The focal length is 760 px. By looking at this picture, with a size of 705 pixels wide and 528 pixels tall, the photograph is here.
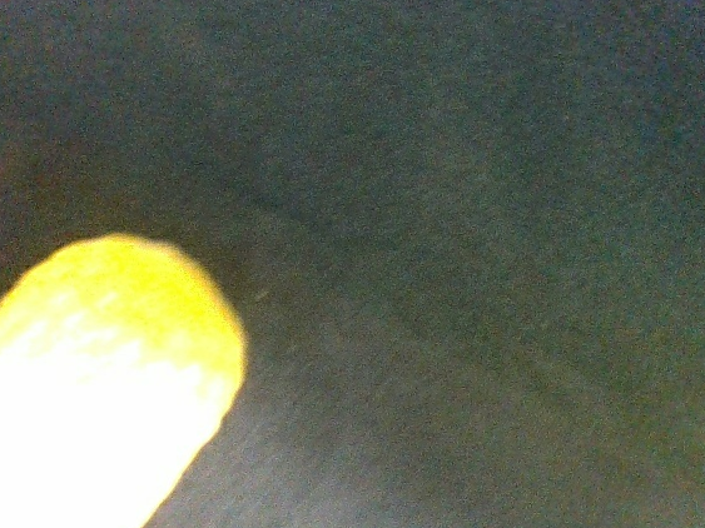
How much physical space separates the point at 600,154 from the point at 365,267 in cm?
4.2

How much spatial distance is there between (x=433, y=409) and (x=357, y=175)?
4.1 cm

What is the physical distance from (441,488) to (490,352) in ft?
0.079

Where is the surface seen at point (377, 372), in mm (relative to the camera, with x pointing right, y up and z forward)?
(4, -18, 126)

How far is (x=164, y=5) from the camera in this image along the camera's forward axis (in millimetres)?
127

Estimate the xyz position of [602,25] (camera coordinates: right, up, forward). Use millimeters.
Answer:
(40, 39, 124)

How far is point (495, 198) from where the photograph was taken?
0.125 meters

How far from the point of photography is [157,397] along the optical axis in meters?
0.101

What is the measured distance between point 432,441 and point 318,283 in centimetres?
3.2

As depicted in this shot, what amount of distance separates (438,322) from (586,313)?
24mm

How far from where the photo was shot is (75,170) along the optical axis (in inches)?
5.03

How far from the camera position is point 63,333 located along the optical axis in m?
0.099

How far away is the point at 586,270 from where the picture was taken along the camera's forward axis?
0.409 feet

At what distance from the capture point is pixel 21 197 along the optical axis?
12.8cm

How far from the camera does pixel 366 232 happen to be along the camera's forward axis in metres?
0.126

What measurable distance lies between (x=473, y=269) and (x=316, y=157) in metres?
0.032

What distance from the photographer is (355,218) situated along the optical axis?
0.414 feet

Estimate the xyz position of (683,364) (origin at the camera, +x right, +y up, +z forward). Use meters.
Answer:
(0.054, -0.016, 0.124)
